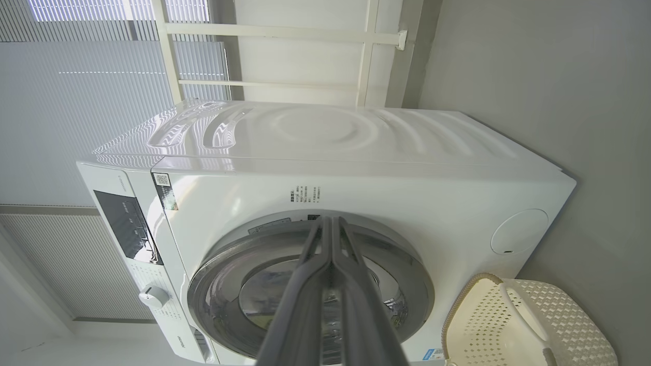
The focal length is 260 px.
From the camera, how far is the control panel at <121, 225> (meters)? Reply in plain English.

0.402 metres, roughly.

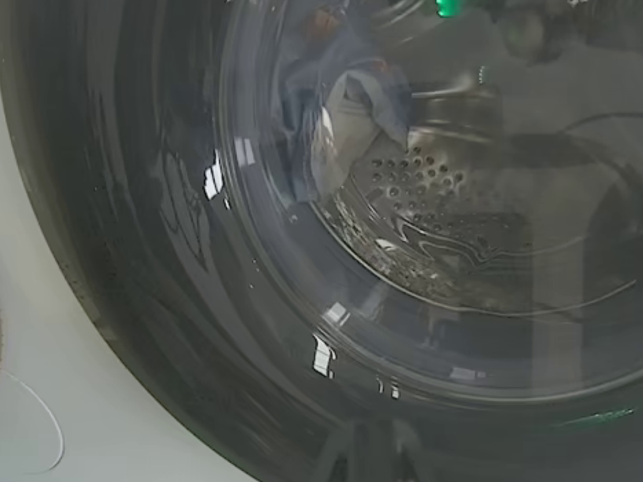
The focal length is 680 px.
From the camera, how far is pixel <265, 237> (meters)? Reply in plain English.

0.374 metres, roughly.

